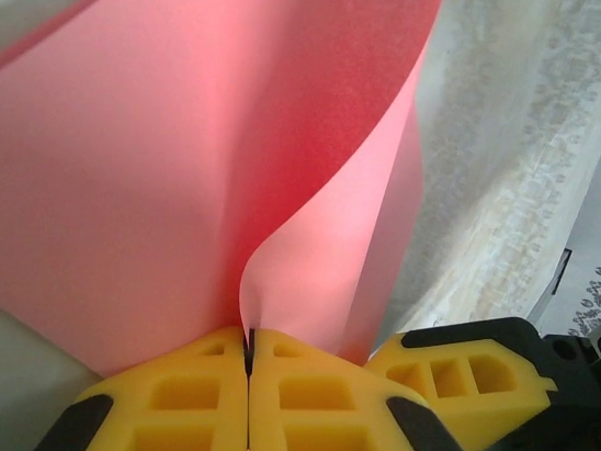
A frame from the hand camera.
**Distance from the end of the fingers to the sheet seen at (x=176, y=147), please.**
roughly 2.0 inches

